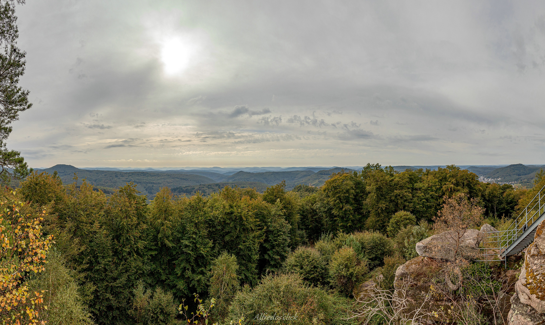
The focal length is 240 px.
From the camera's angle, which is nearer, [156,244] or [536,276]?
[536,276]

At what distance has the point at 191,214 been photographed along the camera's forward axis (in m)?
26.9

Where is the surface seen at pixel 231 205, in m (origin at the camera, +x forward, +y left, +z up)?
(28.70, 4.96, -5.08)

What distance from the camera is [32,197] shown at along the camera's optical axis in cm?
2020

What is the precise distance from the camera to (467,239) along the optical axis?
53.3 feet

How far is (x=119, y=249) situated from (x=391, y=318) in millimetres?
21731

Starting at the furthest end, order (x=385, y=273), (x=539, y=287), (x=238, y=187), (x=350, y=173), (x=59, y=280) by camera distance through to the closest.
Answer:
(x=350, y=173) → (x=238, y=187) → (x=385, y=273) → (x=59, y=280) → (x=539, y=287)

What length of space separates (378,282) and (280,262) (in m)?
13.8

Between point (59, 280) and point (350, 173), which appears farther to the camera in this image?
point (350, 173)

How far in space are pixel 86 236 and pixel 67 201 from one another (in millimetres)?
3498

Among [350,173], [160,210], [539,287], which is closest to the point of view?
[539,287]

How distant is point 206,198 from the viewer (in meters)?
30.4

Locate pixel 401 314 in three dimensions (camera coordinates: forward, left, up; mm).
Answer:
(13508, -7266, -8559)

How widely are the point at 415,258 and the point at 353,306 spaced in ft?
18.8

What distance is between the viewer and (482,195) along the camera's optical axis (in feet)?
136

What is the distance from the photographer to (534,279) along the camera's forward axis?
33.7 feet

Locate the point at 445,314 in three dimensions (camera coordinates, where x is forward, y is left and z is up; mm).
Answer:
(14352, -10305, -9075)

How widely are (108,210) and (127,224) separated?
2.34 meters

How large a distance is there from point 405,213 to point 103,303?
32882 millimetres

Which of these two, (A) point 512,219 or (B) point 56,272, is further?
(A) point 512,219

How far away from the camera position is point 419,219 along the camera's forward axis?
37.5 metres

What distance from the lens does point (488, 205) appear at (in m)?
42.6

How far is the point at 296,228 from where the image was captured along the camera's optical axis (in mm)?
37281
